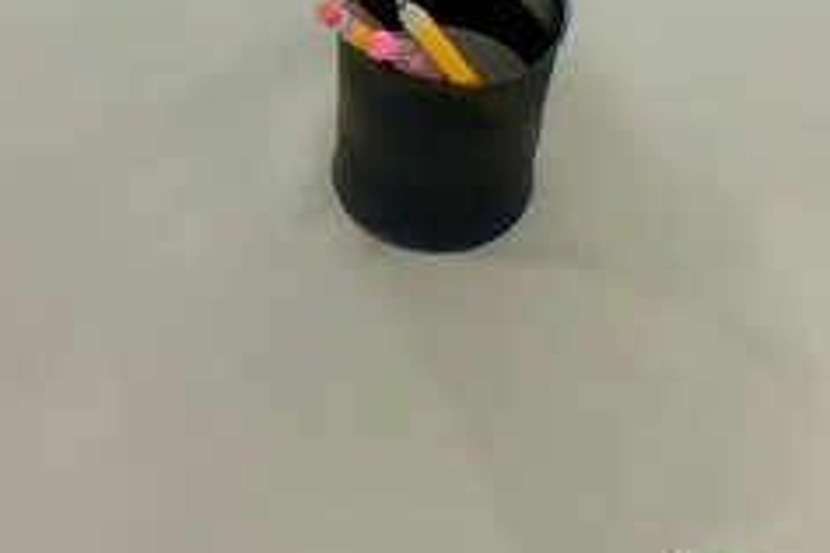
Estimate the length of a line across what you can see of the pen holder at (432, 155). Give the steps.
Real size ~ 7.3 cm
Opposite edges: (339, 83), (549, 87)
Apparent size = sqrt((549 - 339)**2 + (87 - 83)**2) = 210 px
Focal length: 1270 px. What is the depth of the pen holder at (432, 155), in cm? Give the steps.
Depth = focal length * real size / apparent size = 1270 * 7.3 / 210 = 44.1 cm
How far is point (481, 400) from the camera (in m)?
0.461
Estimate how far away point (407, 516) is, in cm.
43.9
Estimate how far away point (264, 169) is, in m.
0.521
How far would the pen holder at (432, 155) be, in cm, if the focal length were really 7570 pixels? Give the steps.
Depth = focal length * real size / apparent size = 7570 * 7.3 / 210 = 263.1 cm
